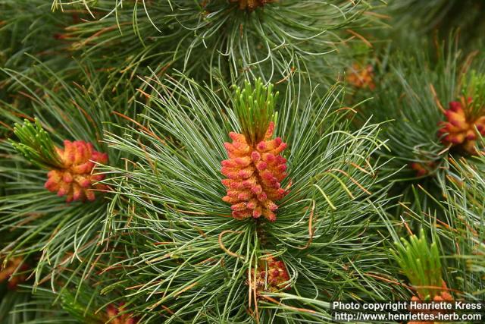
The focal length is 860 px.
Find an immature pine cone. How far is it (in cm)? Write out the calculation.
Location: (254, 175)
Endpoints: (251, 216), (270, 122)
Apparent size = √((270 − 251)² + (216 − 122)²) = 96 px
Physical size ≈ 4.1 cm
Distance from the camera = focal length × physical size ÷ apparent size = 860 × 4.1 ÷ 96 = 36.7 cm
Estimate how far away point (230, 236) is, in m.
0.381
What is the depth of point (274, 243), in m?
0.386
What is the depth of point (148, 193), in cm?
38.2
